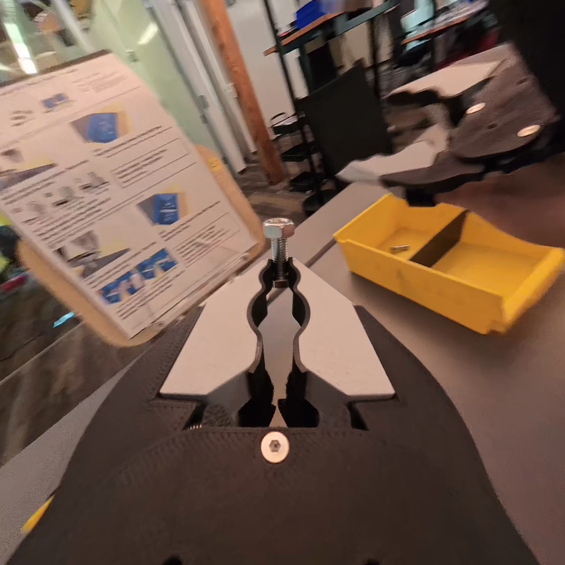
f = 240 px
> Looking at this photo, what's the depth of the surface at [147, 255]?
15.9 in
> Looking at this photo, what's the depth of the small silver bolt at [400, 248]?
20.4 in
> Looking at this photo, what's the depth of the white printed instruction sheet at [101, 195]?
14.5 in
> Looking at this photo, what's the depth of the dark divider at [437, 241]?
17.0 in
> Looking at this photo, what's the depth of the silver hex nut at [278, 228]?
5.0 in
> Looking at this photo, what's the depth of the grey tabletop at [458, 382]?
12.6 in
